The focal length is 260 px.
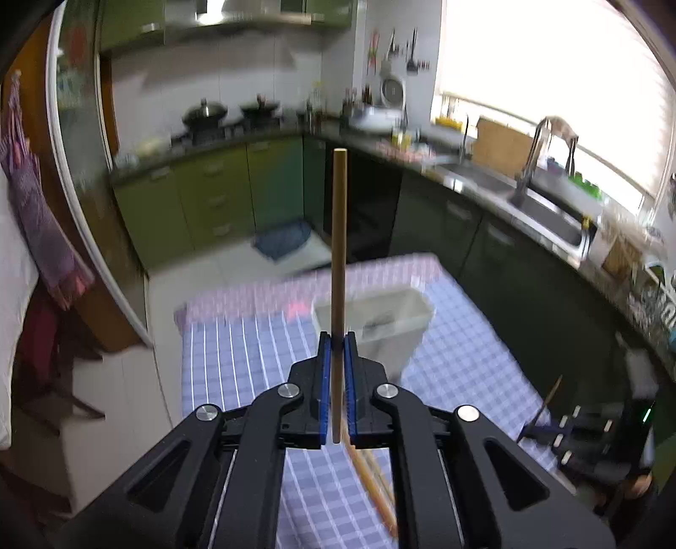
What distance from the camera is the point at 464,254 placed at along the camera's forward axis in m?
0.918

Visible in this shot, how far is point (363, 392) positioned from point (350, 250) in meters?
1.569

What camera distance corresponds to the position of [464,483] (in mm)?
47

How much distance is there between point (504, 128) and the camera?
976 millimetres

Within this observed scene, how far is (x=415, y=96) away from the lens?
1320mm

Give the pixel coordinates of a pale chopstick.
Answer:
[339,270]

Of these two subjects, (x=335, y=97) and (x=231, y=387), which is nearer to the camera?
(x=231, y=387)

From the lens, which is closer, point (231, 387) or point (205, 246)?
point (231, 387)

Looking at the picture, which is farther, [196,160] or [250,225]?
[250,225]

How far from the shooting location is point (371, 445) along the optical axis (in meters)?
0.068

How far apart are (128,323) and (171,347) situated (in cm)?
28.2

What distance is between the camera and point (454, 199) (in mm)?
865

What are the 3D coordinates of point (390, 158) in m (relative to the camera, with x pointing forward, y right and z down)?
(1.041, 0.239, -0.518)

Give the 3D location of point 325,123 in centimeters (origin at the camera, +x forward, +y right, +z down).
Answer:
(167.1, -7.6, -111.9)

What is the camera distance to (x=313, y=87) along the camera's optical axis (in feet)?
5.935

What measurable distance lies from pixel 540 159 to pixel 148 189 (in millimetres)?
2130

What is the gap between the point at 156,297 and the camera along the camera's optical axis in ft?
4.634

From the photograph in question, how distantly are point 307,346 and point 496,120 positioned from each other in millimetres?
1473

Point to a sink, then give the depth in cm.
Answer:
(545, 211), 81.6 cm
